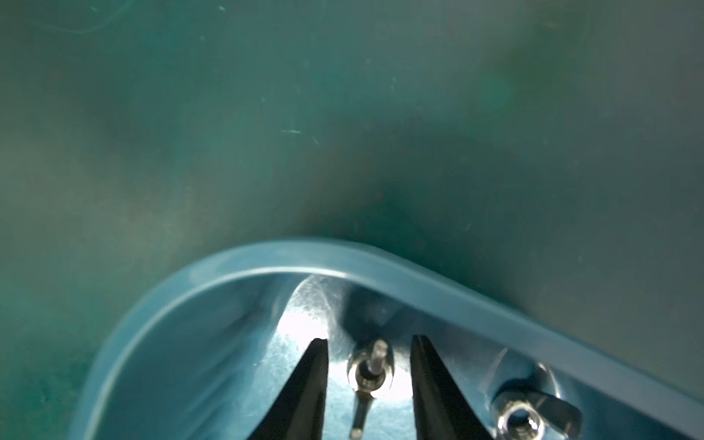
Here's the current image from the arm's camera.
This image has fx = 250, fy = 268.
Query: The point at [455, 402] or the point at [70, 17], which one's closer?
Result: the point at [455, 402]
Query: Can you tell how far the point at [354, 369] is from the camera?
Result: about 11.1 centimetres
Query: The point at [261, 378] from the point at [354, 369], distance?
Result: about 4.7 centimetres
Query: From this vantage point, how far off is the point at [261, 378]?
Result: about 12.1 centimetres
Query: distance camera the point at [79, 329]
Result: about 12.8 centimetres
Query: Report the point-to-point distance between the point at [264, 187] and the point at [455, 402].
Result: about 10.5 centimetres
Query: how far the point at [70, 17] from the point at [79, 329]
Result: about 14.6 centimetres
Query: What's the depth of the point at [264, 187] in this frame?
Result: about 11.8 centimetres
